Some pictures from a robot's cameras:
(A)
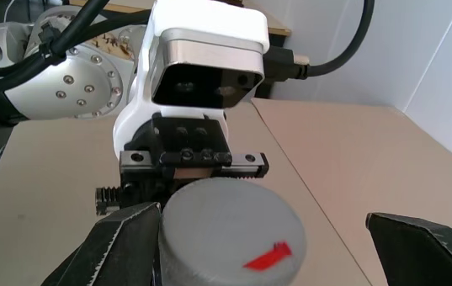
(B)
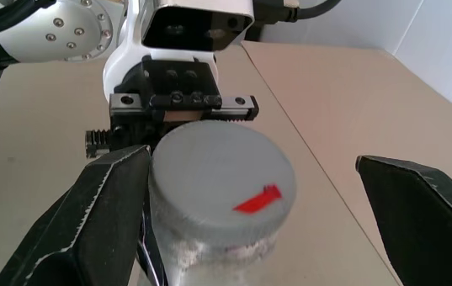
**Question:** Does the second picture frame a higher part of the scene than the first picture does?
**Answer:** no

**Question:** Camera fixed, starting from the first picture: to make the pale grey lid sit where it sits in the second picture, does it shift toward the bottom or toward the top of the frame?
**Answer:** toward the top

